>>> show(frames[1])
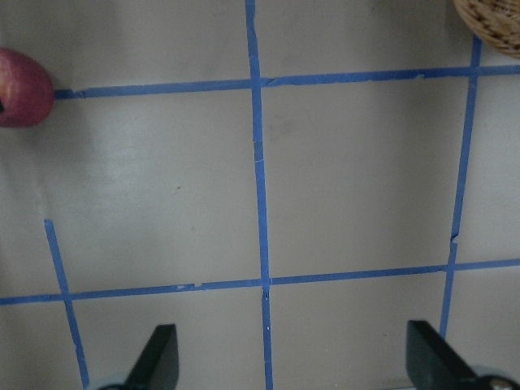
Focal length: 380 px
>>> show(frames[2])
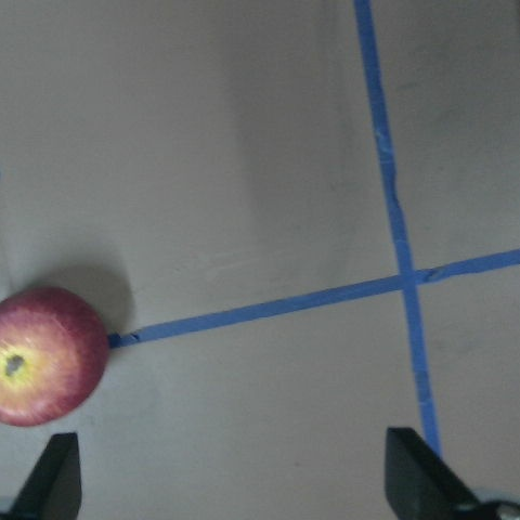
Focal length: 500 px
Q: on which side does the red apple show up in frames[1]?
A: left
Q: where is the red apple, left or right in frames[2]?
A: left
